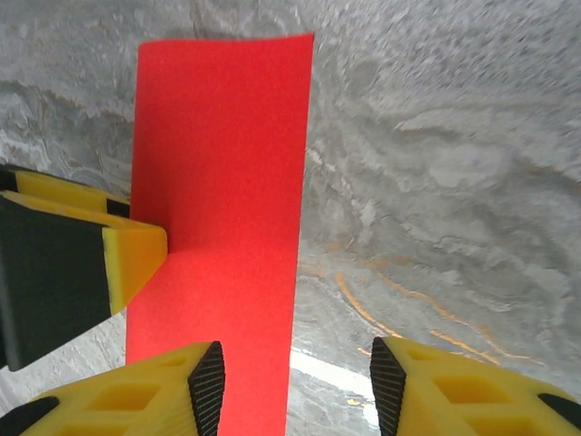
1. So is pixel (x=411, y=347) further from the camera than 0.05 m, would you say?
yes
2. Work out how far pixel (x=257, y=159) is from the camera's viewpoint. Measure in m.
0.161 m
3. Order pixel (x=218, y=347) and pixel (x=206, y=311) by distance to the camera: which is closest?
pixel (x=218, y=347)
